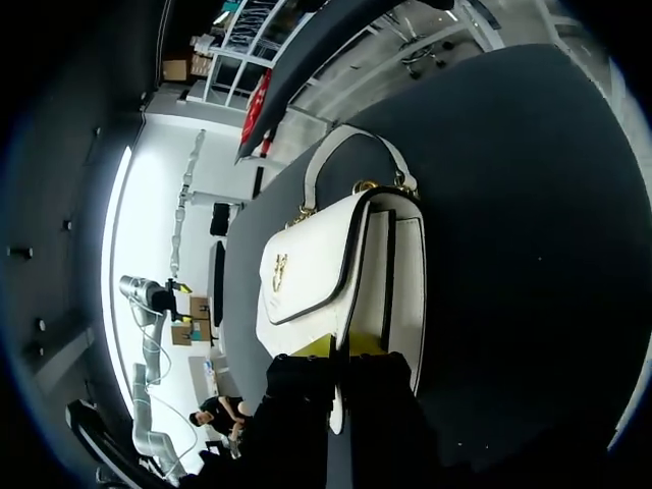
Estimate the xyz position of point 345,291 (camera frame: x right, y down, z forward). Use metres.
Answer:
(0.004, 0.021, 0.114)

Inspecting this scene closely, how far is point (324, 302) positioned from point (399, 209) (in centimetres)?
7.2

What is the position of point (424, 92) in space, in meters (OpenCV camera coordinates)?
(0.079, -0.149, 0.146)

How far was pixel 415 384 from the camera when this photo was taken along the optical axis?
0.119 m

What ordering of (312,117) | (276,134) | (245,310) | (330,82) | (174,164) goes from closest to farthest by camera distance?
(245,310) → (312,117) → (330,82) → (174,164) → (276,134)

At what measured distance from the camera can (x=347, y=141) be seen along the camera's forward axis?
234mm

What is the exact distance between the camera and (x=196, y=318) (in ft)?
7.456

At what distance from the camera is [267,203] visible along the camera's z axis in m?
0.460

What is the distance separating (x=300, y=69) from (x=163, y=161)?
3.210m

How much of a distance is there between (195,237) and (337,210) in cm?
326.7

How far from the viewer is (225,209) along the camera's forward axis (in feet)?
5.879

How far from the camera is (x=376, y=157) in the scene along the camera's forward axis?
0.192m

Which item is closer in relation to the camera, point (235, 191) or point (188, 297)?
point (188, 297)

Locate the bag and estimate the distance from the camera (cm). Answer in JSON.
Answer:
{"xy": [326, 264], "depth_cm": 12.7}

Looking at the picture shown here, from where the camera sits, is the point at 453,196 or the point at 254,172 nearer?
the point at 453,196

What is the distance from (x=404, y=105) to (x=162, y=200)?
11.361ft

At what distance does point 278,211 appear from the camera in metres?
0.387

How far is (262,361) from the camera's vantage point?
40.5cm
